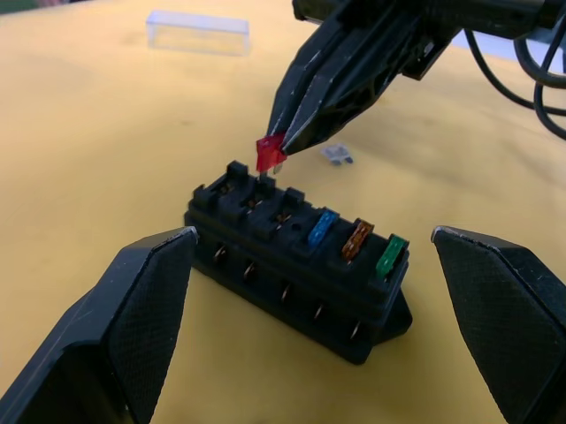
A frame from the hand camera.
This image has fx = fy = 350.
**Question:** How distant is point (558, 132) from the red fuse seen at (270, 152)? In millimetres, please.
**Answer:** 290 mm

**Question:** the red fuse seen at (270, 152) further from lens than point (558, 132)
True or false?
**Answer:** false

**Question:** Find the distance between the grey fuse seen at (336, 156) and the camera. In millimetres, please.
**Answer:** 243 mm

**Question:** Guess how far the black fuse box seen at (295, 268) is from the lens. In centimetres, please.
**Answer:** 13.4 cm

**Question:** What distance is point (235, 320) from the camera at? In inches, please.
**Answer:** 5.9 in

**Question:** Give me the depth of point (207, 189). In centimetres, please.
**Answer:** 15.0 cm

